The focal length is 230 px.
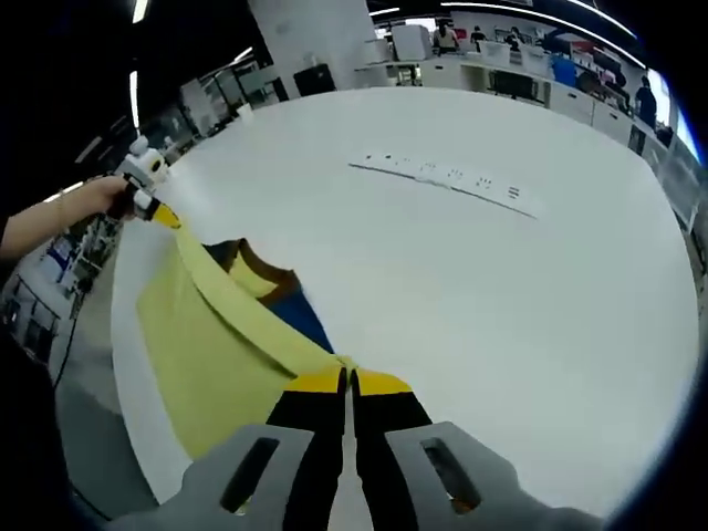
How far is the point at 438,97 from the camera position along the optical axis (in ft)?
1.724

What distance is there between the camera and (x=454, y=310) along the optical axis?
0.175 metres

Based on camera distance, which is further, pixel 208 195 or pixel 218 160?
pixel 218 160

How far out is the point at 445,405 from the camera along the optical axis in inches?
5.23

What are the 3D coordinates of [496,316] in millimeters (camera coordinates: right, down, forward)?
(118, 41, 159)

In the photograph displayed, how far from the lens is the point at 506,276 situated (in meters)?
0.177

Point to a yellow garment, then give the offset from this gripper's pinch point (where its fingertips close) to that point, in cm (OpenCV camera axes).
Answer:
[210,343], offset (-15.4, 2.4, 7.3)

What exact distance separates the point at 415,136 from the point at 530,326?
0.374 metres

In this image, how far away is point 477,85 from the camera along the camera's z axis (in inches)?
61.66

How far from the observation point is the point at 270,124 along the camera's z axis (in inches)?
30.09

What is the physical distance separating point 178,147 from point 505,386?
691.4 centimetres

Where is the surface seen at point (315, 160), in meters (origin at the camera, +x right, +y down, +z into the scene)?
(-0.064, -0.198, 0.407)

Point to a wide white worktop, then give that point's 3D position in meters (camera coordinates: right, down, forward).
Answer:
(476, 287), at (0.109, 0.018, 0.181)

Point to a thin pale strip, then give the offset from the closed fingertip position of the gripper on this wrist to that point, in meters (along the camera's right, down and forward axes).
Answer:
(448, 177), offset (0.122, -0.174, 0.152)

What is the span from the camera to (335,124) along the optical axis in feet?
1.729

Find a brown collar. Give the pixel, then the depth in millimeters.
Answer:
(266,269), 252 millimeters

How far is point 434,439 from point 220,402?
19.2 centimetres

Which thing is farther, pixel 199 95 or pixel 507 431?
pixel 199 95

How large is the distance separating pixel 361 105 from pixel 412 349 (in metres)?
0.706

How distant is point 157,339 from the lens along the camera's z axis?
8.89 inches

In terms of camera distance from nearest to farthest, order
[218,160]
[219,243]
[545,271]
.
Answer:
1. [545,271]
2. [219,243]
3. [218,160]
